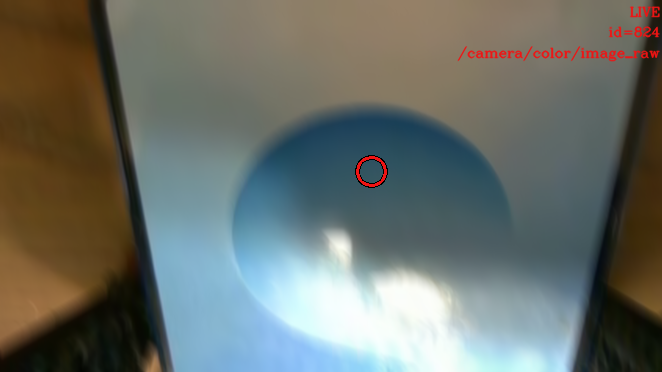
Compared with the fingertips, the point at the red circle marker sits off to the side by 3 mm right.
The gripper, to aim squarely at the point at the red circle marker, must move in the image up.
